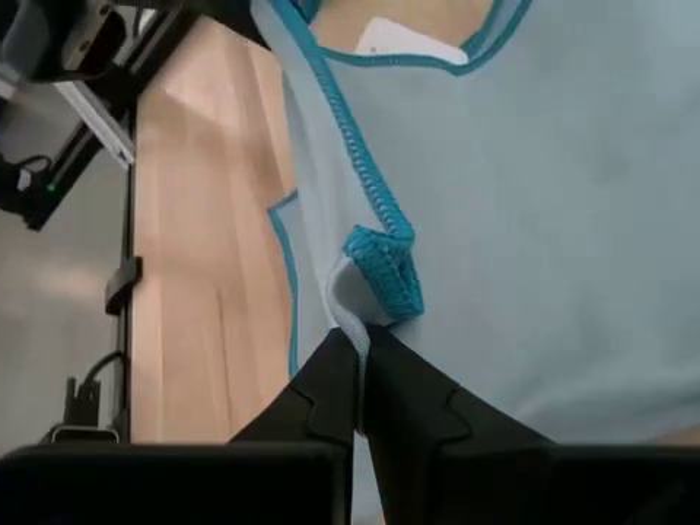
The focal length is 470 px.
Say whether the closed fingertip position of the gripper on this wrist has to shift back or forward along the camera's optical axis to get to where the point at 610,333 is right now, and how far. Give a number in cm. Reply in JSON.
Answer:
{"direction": "forward", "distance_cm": 4.8}

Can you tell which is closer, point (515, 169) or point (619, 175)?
point (619, 175)

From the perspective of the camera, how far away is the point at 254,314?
0.28 metres

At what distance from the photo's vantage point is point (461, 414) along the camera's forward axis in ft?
0.22

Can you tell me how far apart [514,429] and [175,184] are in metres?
0.39

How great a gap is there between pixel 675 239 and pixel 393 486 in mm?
129

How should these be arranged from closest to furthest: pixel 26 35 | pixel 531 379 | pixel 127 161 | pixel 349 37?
pixel 531 379
pixel 26 35
pixel 349 37
pixel 127 161

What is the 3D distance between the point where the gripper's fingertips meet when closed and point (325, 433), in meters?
0.05

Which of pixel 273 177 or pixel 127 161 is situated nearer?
pixel 273 177

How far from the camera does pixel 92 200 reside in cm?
56.1

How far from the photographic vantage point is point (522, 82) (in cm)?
20.9

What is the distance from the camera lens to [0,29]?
448mm

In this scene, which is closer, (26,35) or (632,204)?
(632,204)

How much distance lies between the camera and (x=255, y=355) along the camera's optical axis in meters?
0.26

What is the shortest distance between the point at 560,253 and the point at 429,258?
0.05 m

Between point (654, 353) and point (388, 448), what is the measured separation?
0.11 meters

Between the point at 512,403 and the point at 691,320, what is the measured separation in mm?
58

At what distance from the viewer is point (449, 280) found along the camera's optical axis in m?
0.20

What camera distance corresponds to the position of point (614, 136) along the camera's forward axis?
0.18 m

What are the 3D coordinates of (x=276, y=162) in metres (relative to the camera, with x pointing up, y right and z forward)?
(0.067, -0.050, 0.312)

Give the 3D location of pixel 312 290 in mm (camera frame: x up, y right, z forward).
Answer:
(-15, -20, 249)

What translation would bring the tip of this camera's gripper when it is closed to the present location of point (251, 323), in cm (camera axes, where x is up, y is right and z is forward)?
(-1.7, -5.9, 16.5)

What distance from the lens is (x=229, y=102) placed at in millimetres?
382

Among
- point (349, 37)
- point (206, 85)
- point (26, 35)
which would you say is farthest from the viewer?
point (206, 85)

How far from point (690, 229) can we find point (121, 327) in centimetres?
38.8

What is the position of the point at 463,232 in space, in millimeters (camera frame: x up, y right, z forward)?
(13, 47, 204)

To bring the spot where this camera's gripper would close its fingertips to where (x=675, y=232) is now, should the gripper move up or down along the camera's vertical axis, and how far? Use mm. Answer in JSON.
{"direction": "up", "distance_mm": 28}
